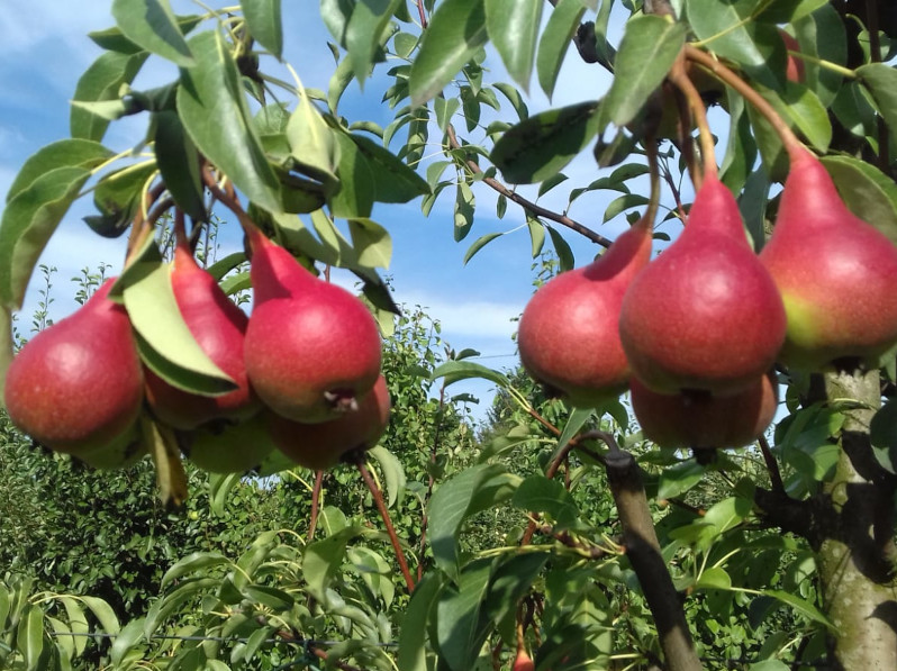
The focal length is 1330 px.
Question: Compare the depth of the ripe pear at pixel (703, 306) and the tree branch at pixel (524, 200); which is closer to the camera?
Answer: The closer one is the ripe pear.

Question: In this picture, how far from the camera is the green leaf at pixel (225, 120)?
Answer: Roughly 592 millimetres from the viewpoint.

Question: What's the depth to pixel (256, 428)?
Answer: Its depth is about 639 millimetres.

Question: what depth is pixel (309, 292) at
Answer: Roughly 606 millimetres from the viewpoint.

Question: what is distance of pixel (217, 132) to the camera
Answer: Roughly 591 millimetres.

Question: Calculate the distance from the tree branch at pixel (524, 200) to the ripe pear at pixel (703, 306).
Answer: Around 542 millimetres.

Question: Where along the depth axis is pixel (21, 203), counting from the camera?
Answer: Roughly 617 millimetres from the viewpoint.

